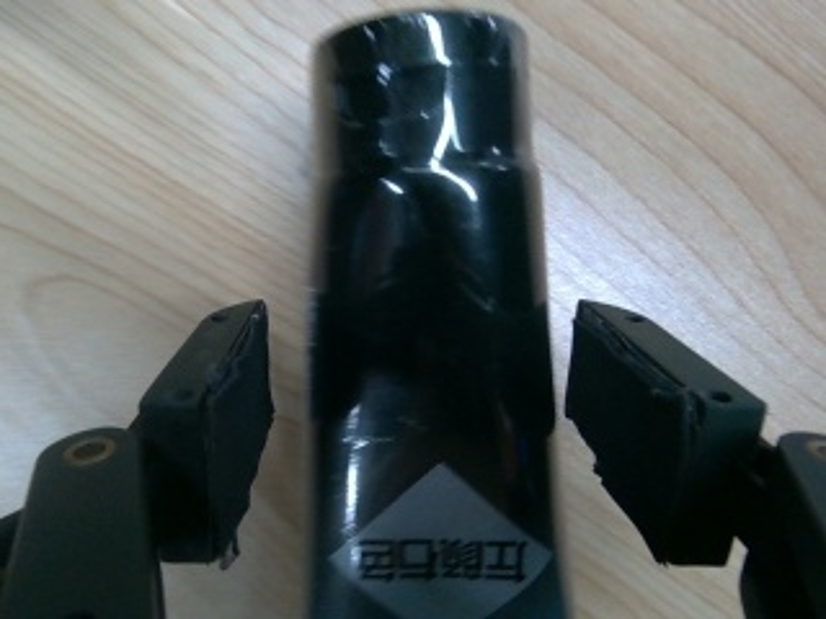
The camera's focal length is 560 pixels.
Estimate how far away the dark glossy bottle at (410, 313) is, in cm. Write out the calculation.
Actual size ≈ 3.7 cm
Endpoints: (312, 315), (545, 312)
Apparent size = √((545 - 312)² + (315 - 312)²) = 233 px
Depth = focal length × actual size / apparent size = 560 × 3.7 / 233 = 8.9 cm
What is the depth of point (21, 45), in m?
0.118
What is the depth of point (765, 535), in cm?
6.3
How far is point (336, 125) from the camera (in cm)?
9.1
